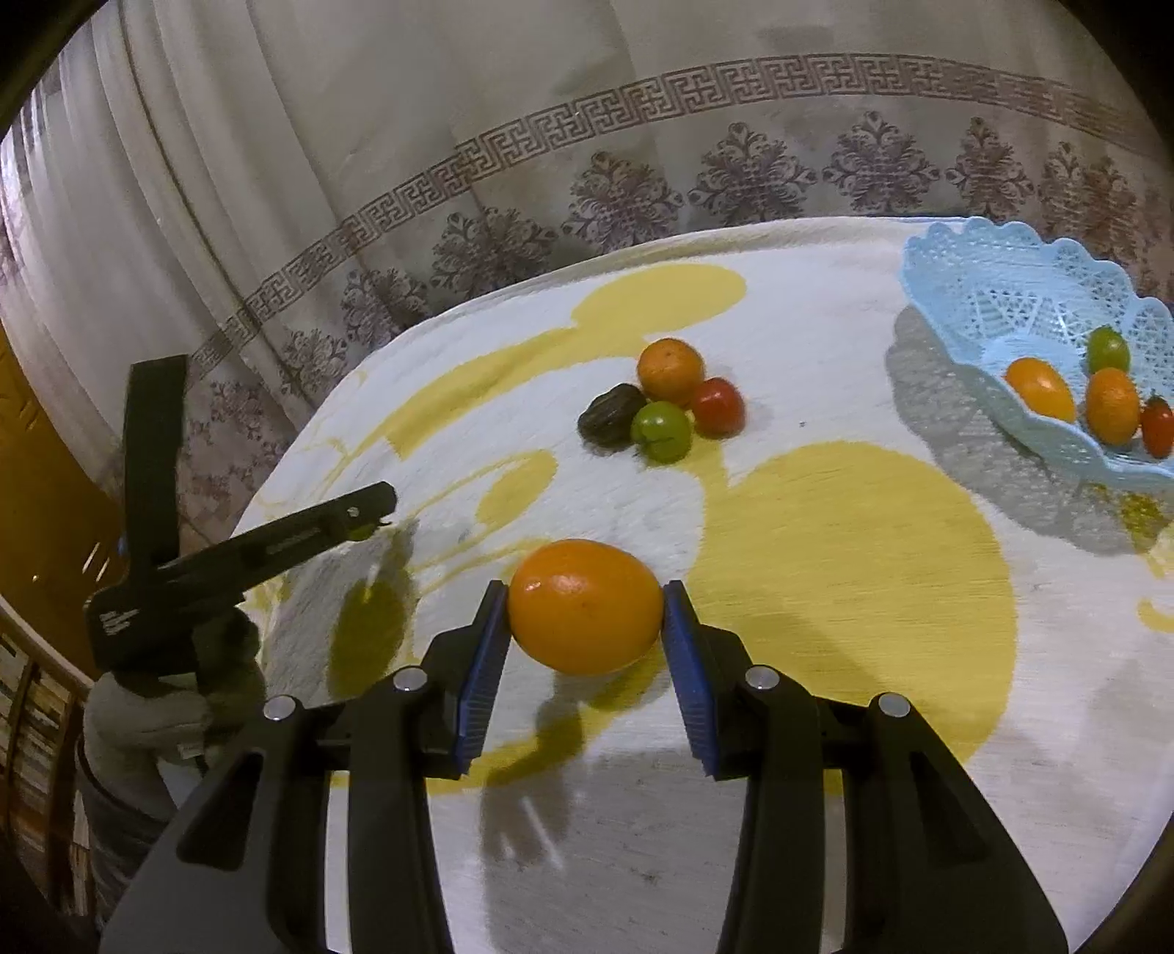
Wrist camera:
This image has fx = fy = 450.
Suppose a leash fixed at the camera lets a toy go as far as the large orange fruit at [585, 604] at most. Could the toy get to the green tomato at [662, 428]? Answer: no
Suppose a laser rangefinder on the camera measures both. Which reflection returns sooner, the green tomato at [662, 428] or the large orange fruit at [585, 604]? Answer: the large orange fruit
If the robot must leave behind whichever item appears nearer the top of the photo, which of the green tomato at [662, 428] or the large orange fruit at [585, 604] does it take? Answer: the large orange fruit
